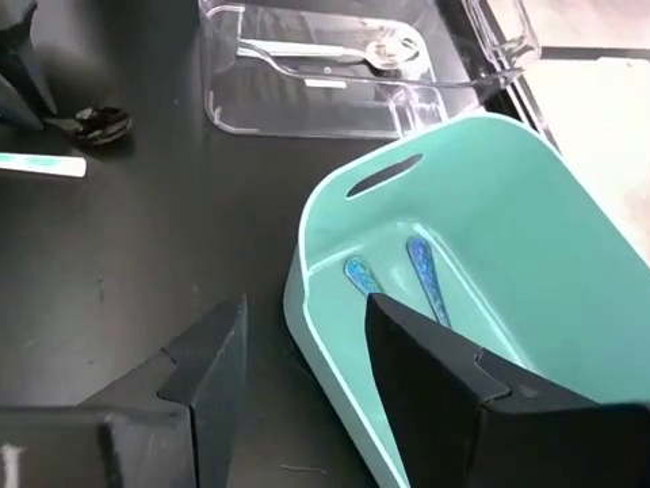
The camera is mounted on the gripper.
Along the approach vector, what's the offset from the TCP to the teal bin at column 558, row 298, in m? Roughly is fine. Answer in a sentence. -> Along where the gripper points, the separation between its tips and the teal bin at column 558, row 298 is 0.17 m.
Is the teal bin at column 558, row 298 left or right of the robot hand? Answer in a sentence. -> In the photo, the teal bin at column 558, row 298 is found to the right of the gripper.
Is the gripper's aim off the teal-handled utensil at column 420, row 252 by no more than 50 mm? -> No.
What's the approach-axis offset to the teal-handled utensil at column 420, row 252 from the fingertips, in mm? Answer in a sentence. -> The fingertips would draw even with the teal-handled utensil at column 420, row 252 after a forward move of 232 mm.
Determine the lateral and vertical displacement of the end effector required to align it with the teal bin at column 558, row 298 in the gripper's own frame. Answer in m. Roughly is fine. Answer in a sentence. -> To line the gripper up with the teal bin at column 558, row 298 in its own frame, it should move 0.18 m to the right and 0.09 m down.
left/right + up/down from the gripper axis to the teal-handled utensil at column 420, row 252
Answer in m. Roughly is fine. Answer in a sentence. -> The alignment correction needed for the teal-handled utensil at column 420, row 252 in gripper coordinates is 0.11 m to the right and 0.08 m down.
